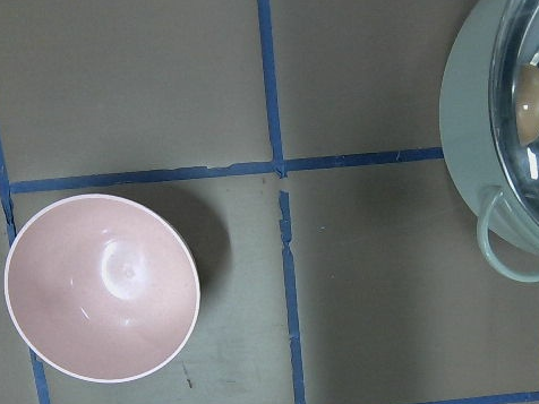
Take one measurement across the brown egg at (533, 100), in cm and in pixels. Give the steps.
True span ≈ 5.4 cm
Edges: (533, 66), (533, 140)
Span in pixels = 140 - 66 = 74 px
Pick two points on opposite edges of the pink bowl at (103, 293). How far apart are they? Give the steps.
True span ≈ 14.7 cm
Edges: (102, 195), (102, 381)
Span in pixels = 381 - 195 = 186 px
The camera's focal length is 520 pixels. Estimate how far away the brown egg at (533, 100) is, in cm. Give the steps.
Distance = focal length · true span / span in pixels = 520 · 5.4 / 74 = 37.9 cm
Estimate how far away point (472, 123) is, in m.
0.357
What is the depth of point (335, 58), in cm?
43.6
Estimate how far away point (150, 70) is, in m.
0.434
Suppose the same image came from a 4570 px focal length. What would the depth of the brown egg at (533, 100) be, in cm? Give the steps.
Distance = focal length · true span / span in pixels = 4570 · 5.4 / 74 = 333.5 cm
